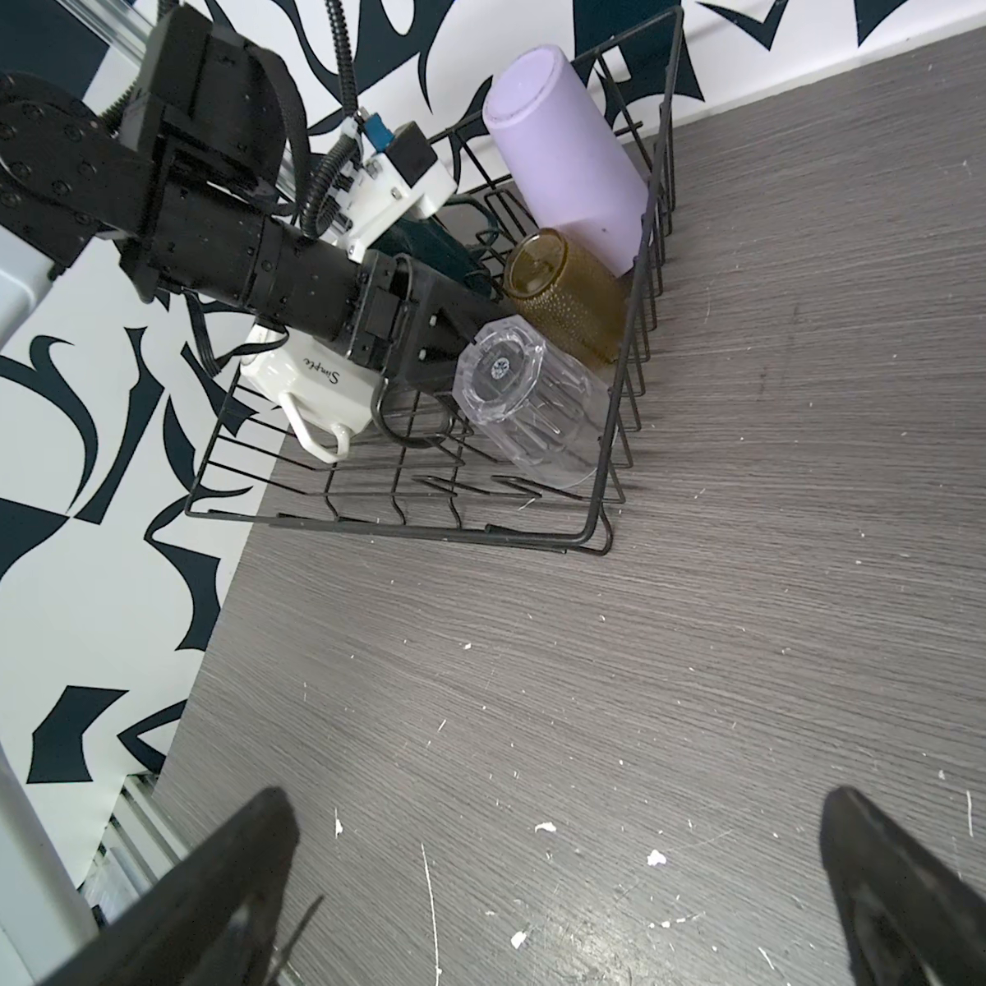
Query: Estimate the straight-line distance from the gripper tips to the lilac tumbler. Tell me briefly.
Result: Looks like 36 centimetres.
